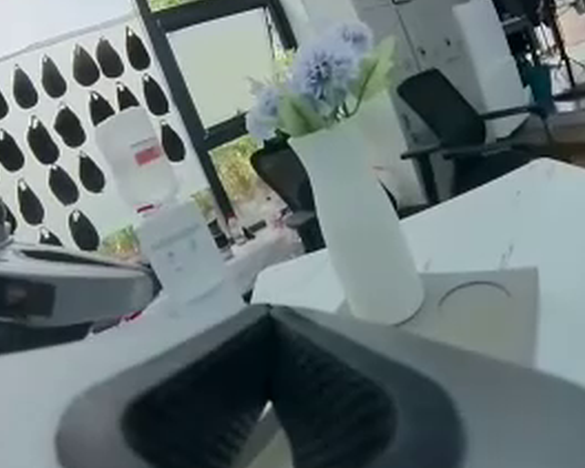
Q: Do you think the spot at column 437, row 3 or the spot at column 373, row 358 is closer to the camera?
A: The closer one is the spot at column 373, row 358.
Q: Tell me the distance from the camera to the spot at column 67, row 178. No need to be exact.
A: Looks like 6 feet.
Q: The spot at column 524, row 309 is how far from the camera? No need to be exact.
A: Depth: 1 foot.
Q: Which one is deeper in the image, the spot at column 510, row 276 or the spot at column 506, row 123?
A: The spot at column 506, row 123, it's more distant.
